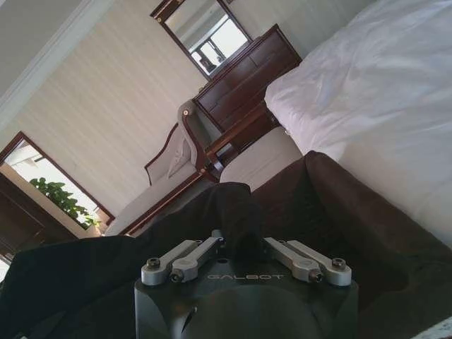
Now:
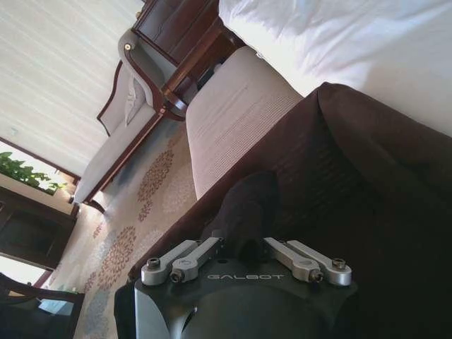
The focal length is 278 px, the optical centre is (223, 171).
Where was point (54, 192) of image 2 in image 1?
[88, 227]
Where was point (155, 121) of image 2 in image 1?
[194, 178]
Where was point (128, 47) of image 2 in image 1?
[186, 113]
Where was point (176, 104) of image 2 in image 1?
[215, 165]
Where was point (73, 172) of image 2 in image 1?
[110, 212]
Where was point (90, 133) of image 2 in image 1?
[135, 179]
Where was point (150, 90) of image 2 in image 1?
[196, 151]
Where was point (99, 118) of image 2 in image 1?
[146, 167]
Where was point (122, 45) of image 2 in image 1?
[181, 110]
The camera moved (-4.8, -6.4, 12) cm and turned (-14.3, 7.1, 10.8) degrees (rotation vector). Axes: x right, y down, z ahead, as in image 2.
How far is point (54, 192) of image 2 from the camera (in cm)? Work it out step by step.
Same point in image 1: (88, 227)
Lens distortion: small
With the camera's turn undone = (88, 227) rotated by (14.3, -7.1, -10.8) degrees = (55, 187)
Shift in y = 187 - 192 = -5 px, too small to triangulate
Depth ≈ 474.7 cm
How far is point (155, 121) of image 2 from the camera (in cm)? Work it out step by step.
Same point in image 1: (194, 178)
Lens distortion: small
With the camera's turn undone = (194, 178) rotated by (14.3, -7.1, -10.8) degrees = (153, 116)
Shift in y = 116 - 121 = -5 px, too small to triangulate
Depth ≈ 282.4 cm
